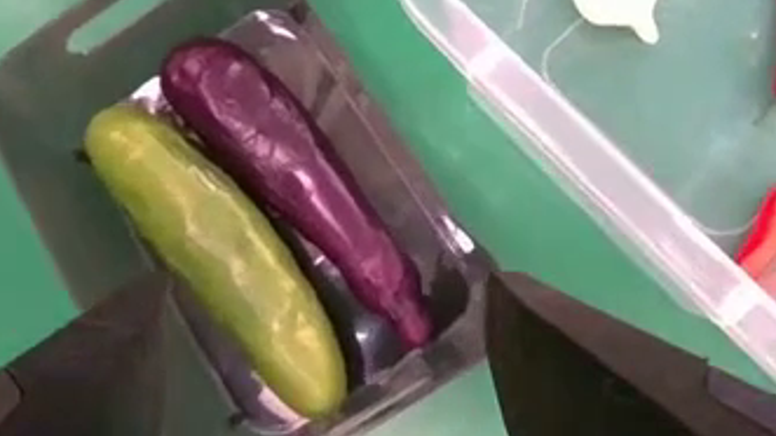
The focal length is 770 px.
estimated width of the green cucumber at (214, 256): 4.4 cm
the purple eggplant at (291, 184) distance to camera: 32.4 cm
